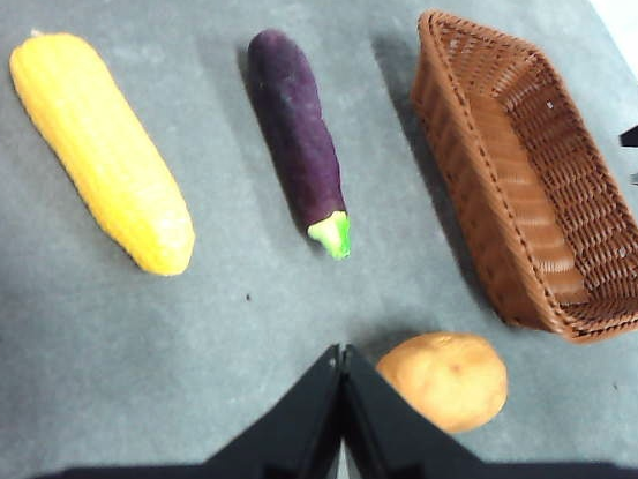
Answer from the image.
I'd like to know which is nearer the camera: the purple eggplant @ (299, 136) or the yellow corn-like cob @ (102, 154). Answer in a sentence.

Weighing the purple eggplant @ (299, 136) against the yellow corn-like cob @ (102, 154) for camera distance, the nearer is the yellow corn-like cob.

What's the grasp width for the purple eggplant @ (299, 136) (cm)? Answer in a sentence.

For the purple eggplant @ (299, 136), the width is 4.4cm.

